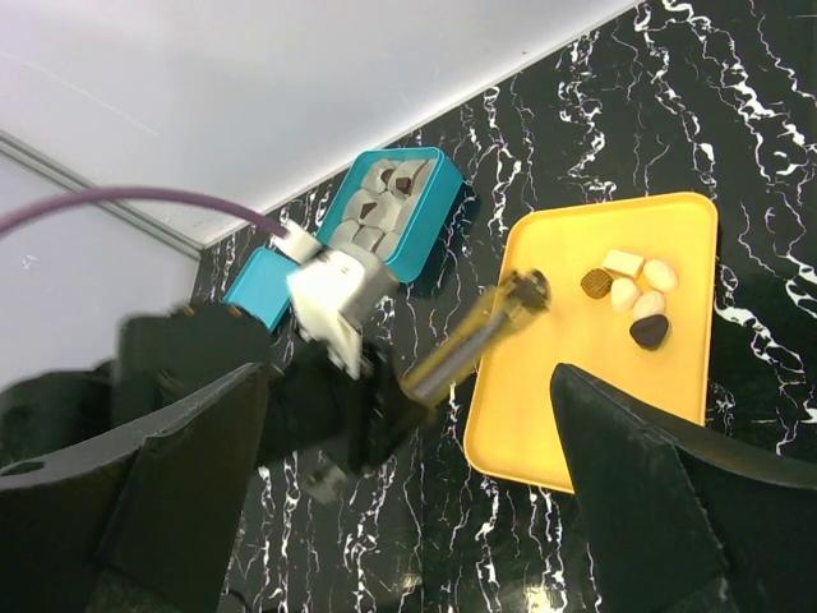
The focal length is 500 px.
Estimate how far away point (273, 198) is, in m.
1.01
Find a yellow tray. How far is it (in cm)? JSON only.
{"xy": [512, 437], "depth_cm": 50.6}
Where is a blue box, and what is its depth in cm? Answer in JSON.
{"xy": [424, 226], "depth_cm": 67.3}
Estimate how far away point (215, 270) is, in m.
1.05
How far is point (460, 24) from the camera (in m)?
0.71
